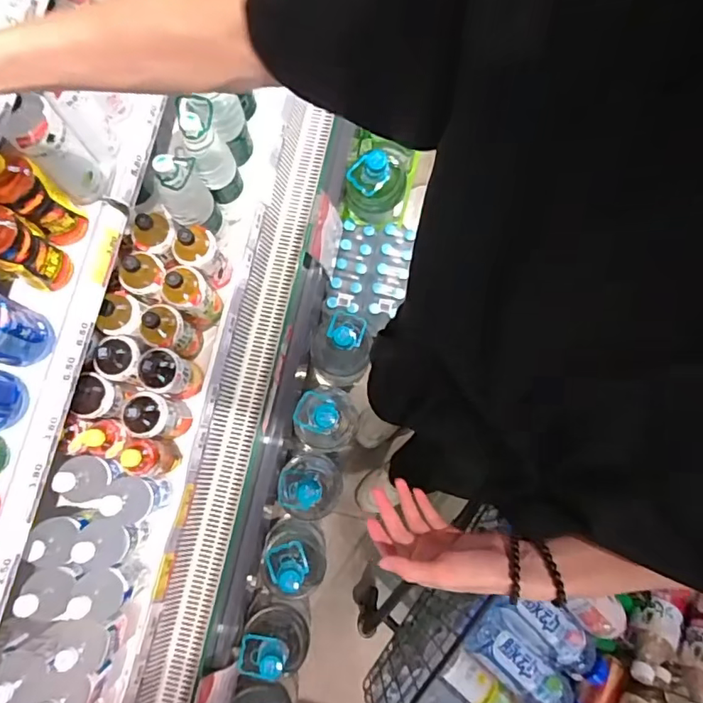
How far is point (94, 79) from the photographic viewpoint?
1.287ft

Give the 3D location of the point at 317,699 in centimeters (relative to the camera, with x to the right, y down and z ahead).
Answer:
(-9.8, 100.5, 150.6)

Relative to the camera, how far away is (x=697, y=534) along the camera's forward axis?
362mm

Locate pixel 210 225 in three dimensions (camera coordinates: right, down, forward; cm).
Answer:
(-29.2, -26.1, 107.0)

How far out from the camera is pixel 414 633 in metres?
0.969

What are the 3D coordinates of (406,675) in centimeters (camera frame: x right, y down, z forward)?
(9.2, 54.4, 87.6)

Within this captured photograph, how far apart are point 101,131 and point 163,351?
409mm

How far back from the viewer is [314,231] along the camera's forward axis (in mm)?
1220

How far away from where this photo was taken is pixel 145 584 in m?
1.089

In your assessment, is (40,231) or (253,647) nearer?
(40,231)

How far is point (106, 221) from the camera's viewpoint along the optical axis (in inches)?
32.46

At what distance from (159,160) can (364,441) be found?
3.141ft

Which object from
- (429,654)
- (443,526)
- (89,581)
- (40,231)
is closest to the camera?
(443,526)

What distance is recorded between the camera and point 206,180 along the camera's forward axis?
1.074 m

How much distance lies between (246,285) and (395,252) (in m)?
0.458

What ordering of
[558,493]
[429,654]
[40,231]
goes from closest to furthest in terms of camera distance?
[558,493]
[40,231]
[429,654]

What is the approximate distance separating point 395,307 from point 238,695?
1050mm

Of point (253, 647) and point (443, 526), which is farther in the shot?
point (253, 647)

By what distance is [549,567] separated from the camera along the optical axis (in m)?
0.468

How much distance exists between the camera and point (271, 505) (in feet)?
5.102

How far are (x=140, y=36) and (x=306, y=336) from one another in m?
1.160

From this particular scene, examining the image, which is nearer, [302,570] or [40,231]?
[40,231]

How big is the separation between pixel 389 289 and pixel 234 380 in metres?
0.487
